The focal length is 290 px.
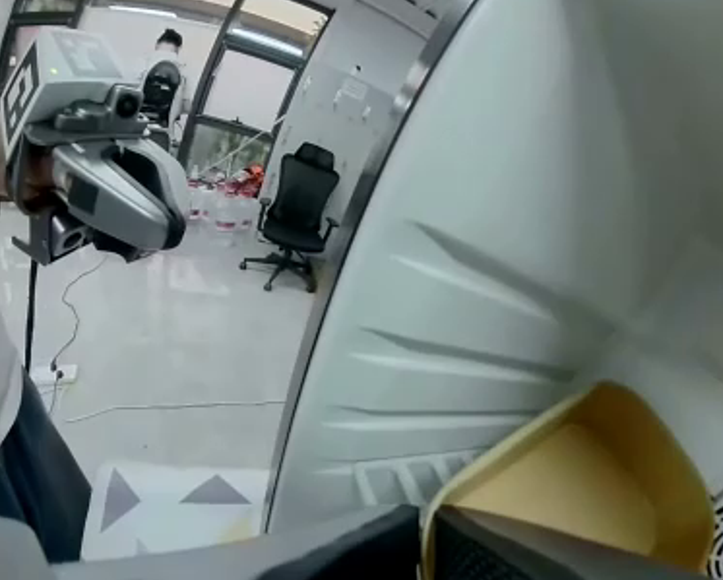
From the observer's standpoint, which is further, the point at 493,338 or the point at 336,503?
the point at 336,503

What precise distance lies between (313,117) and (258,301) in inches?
71.98

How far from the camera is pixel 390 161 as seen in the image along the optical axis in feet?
0.285

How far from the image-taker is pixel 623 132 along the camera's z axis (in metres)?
0.087

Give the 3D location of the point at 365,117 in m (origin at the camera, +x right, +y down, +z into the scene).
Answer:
(-0.013, -1.753, 2.939)

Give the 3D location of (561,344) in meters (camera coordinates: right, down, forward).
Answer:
(0.118, 0.028, 0.147)

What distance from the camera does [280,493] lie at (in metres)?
0.145

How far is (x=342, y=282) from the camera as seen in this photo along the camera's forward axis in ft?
0.330

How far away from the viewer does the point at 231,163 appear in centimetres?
301.2

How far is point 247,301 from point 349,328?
2333mm

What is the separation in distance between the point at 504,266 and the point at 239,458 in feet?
4.505

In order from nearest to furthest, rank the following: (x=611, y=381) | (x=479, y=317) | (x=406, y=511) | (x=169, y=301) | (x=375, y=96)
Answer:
(x=406, y=511), (x=479, y=317), (x=611, y=381), (x=169, y=301), (x=375, y=96)

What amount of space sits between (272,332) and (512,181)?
81.46 inches

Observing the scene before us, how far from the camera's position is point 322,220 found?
10.423 ft

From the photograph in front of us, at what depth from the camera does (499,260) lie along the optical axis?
107 mm

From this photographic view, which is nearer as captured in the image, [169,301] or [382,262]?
[382,262]

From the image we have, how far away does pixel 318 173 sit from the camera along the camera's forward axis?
2741 mm

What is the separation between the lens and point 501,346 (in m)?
0.132

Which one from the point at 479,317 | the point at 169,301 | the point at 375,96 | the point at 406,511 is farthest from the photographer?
the point at 375,96

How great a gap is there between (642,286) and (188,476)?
0.486m

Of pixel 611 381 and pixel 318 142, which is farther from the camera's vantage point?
pixel 318 142

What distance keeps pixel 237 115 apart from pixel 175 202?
11.174 feet

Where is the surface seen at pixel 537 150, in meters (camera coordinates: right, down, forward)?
(0.057, -0.051, 0.088)
